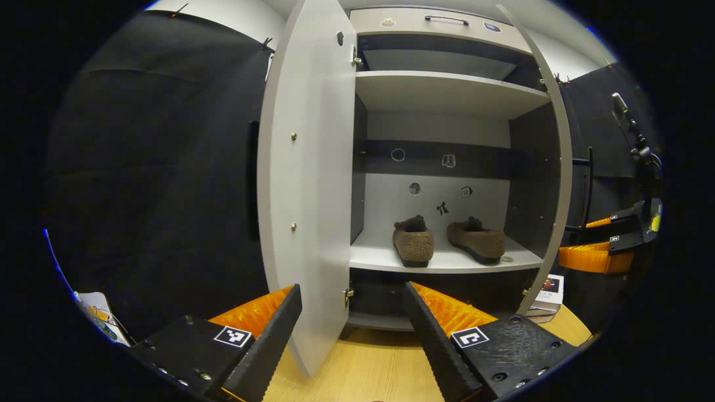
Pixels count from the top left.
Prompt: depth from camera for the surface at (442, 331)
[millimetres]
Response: It's about 80 mm away.

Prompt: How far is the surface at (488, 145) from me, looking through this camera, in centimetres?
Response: That's 55.5 cm.

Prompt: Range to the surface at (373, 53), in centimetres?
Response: Its depth is about 43.2 cm.

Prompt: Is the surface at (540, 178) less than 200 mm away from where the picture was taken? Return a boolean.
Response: False

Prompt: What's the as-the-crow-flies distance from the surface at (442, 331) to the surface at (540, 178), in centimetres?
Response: That's roughly 51.9 cm.

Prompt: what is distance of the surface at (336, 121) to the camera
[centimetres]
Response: Roughly 28.9 cm from the viewpoint.

